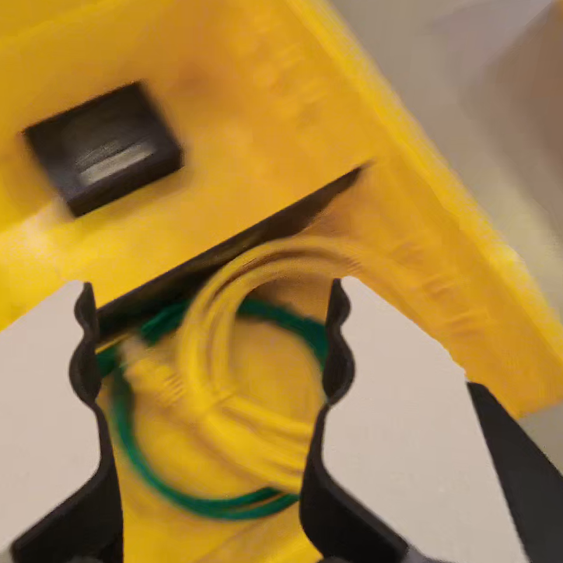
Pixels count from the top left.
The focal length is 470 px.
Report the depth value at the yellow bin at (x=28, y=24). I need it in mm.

Approx. 218mm.

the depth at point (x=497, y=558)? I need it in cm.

Approx. 6.3cm.

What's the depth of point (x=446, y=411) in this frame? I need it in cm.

Approx. 8.6cm.

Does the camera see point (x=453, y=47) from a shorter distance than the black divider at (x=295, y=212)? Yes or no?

No.

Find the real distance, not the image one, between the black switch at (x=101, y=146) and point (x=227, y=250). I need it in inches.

Approx. 4.2in.

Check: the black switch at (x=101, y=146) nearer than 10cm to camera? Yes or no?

No.

